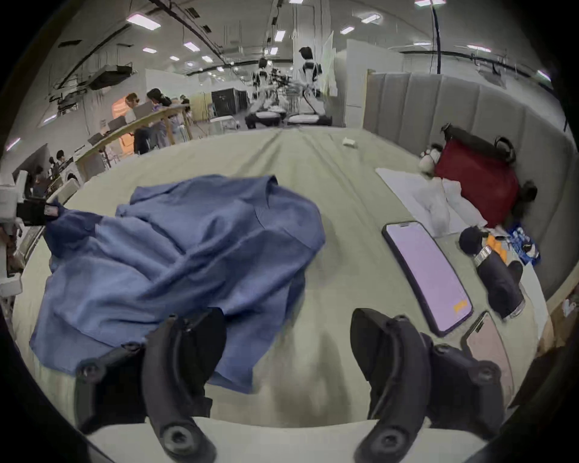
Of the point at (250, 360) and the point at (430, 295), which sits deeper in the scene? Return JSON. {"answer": "point at (430, 295)"}
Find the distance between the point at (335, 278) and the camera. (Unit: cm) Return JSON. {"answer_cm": 16.3}
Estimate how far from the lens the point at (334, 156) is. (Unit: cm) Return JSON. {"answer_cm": 41.6}
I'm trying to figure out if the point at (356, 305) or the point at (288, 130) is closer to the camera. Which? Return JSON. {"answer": "point at (356, 305)"}
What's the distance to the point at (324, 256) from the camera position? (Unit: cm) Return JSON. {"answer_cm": 18.4}
